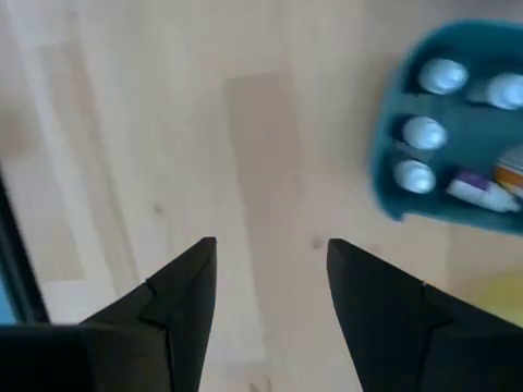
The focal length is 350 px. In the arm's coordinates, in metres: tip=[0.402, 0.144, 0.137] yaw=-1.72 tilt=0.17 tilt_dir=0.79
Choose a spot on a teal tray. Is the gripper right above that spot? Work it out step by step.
Teal tray: pixel (497, 47)
Where the gripper would land: (286, 167)
Gap right in the image ≈ 0.107 m
Gap up in the image ≈ 0.074 m
Image right, in the arm's axes = (cos(yaw), sin(yaw)) = (cos(-1.72), sin(-1.72)) = (-0.149, -0.989)
Image up, in the arm's axes = (-sin(yaw), cos(yaw)) = (0.989, -0.149)
Move = gap right * image right + gap up * image up = 0.107 * (-0.149, -0.989) + 0.074 * (0.989, -0.149) = (0.057, -0.117) m
Goal = tip + move = (0.402, 0.144) + (0.057, -0.117) = (0.459, 0.027) m
Length of the move = sqrt(0.057^2 + (-0.117)^2) = 0.130 m
Lined up (within 0.02 m)? 0.130 >= 0.02, so no
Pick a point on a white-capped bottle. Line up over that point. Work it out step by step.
White-capped bottle: pixel (444, 75)
Where the gripper would land: (286, 167)
Gap right in the image ≈ 0.081 m
Gap up in the image ≈ 0.059 m
Image right, in the arm's axes = (cos(yaw), sin(yaw)) = (cos(-1.72), sin(-1.72)) = (-0.149, -0.989)
Image up, in the arm's axes = (-sin(yaw), cos(yaw)) = (0.989, -0.149)
Move = gap right * image right + gap up * image up = 0.081 * (-0.149, -0.989) + 0.059 * (0.989, -0.149) = (0.046, -0.089) m
Goal = tip + move = (0.402, 0.144) + (0.046, -0.089) = (0.448, 0.055) m
Length of the move = sqrt(0.046^2 + (-0.089)^2) = 0.100 m
Lined up before the move (within 0.02 m)? 0.100 >= 0.02, so no
